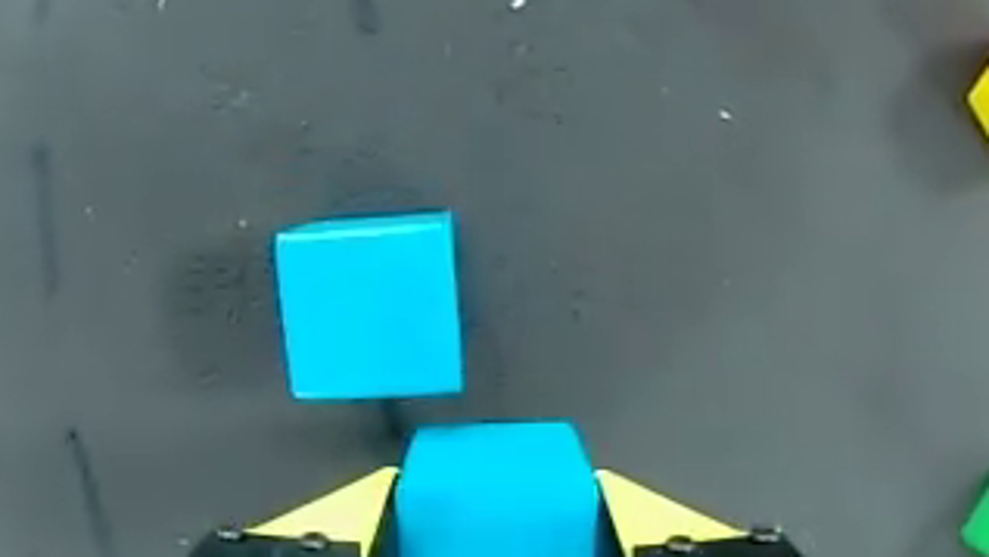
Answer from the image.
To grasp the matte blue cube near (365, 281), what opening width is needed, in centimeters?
3.0 centimeters.
